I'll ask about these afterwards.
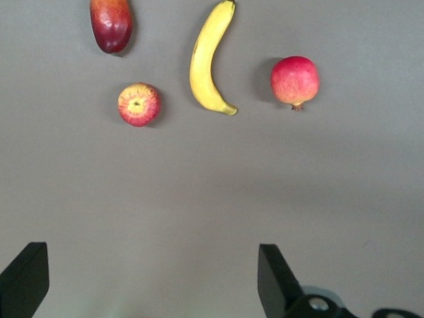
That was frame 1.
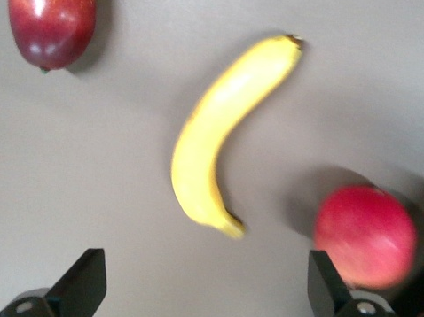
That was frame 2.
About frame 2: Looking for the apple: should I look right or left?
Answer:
right
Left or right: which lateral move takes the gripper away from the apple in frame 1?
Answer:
right
